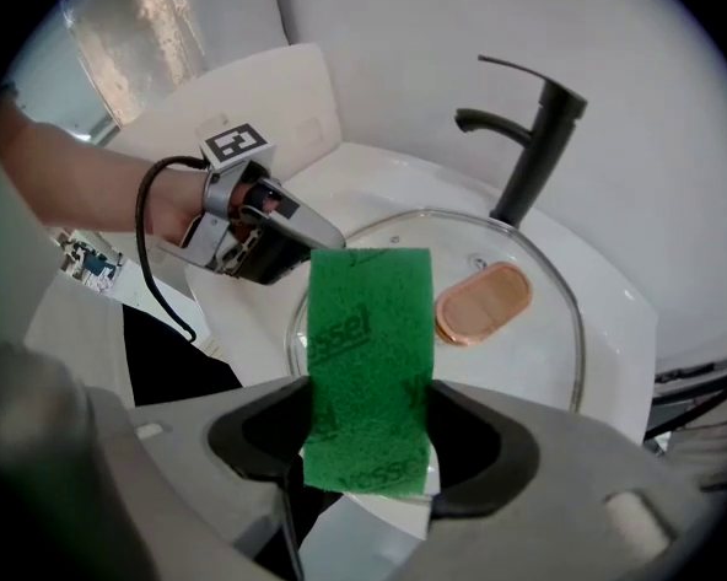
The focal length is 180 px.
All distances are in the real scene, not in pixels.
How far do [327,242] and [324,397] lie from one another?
0.136 meters

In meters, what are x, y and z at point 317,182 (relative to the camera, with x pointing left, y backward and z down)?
(0.084, -0.303, -0.195)

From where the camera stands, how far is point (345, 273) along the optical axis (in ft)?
0.339

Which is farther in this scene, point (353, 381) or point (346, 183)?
point (346, 183)

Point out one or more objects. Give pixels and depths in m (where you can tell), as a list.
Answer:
- faucet (533,133)
- lid (536,339): 0.145 m

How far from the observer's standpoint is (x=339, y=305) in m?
0.100

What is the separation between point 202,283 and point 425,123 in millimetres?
436

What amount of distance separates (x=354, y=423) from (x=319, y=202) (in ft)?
0.964

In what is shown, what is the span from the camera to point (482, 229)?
21.0 cm

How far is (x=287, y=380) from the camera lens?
81mm

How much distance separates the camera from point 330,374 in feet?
0.302

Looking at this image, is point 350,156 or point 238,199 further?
point 350,156

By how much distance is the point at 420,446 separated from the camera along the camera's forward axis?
0.252ft

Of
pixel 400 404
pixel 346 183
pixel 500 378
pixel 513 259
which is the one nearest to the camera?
pixel 400 404

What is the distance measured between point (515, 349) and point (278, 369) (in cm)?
23.1

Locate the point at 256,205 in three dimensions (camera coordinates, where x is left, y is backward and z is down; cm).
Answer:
(10.2, -15.2, -7.9)

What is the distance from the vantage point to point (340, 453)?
0.260ft

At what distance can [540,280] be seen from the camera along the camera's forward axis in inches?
6.65
